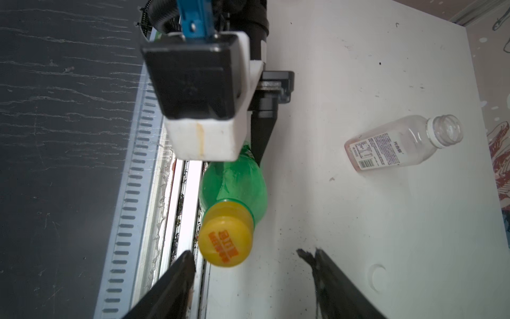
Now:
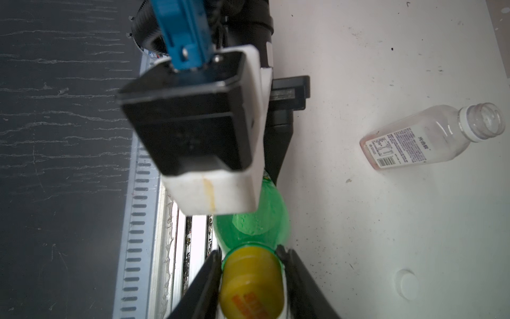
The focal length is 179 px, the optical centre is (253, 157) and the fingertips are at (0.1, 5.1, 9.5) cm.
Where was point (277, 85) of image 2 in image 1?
[266, 77]
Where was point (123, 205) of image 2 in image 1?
[118, 182]
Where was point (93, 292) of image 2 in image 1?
[84, 262]
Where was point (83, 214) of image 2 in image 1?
[79, 187]
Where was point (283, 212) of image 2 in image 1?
[262, 183]
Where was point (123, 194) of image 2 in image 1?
[119, 172]
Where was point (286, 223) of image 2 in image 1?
[264, 195]
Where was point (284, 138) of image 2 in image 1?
[268, 124]
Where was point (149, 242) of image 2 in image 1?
[141, 219]
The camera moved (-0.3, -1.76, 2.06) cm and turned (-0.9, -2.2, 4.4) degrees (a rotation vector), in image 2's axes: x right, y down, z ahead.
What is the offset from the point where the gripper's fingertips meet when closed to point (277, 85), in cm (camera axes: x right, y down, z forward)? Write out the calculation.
In image 1: (266, 77)
Lens distortion: small
Without the rotation = (266, 77) rotated by (0.9, 2.2, -4.4) degrees = (267, 72)
Shift in y = 72 − 85 = -13 px
Pixels from centre = 72 − 157 = -85 px
Depth = (focal length × move down − pixels from centre × move ahead) / shift = (179 × (-1.76) − (-85) × 2.06) / (-13) = (-315.04 − (-175.1)) / (-13) = -139.94 / (-13) = 10.8 cm
Right of the camera ≈ 1.5 cm
Down from the camera ≈ -4.0 cm
From the fingertips = (right, down, depth) − fingertips = (1.5, -4.0, 10.8) − (0.1, 5.1, 9.5) = (1.4, -9.1, 1.3) cm
Between the fingers? no
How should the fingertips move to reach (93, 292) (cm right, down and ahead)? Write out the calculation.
In image 1: (84, 262)
Lens distortion: small
Without the rotation = (84, 262) rotated by (0.9, 2.2, -4.4) degrees = (106, 267)
Shift in y = 267 − 292 = -25 px
Pixels from centre = 267 − 157 = 110 px
Depth = (focal length × move down − pixels from centre × move ahead) / shift = (179 × (-1.76) − 110 × 2.06) / (-25) = (-315.04 − 226.6) / (-25) = -541.64 / (-25) = 21.7 cm
Right of the camera ≈ -19.4 cm
Down from the camera ≈ 15.3 cm
From the fingertips = (right, down, depth) − fingertips = (-19.4, 15.3, 21.7) − (0.1, 5.1, 9.5) = (-19.5, 10.2, 12.2) cm
Between the fingers? no
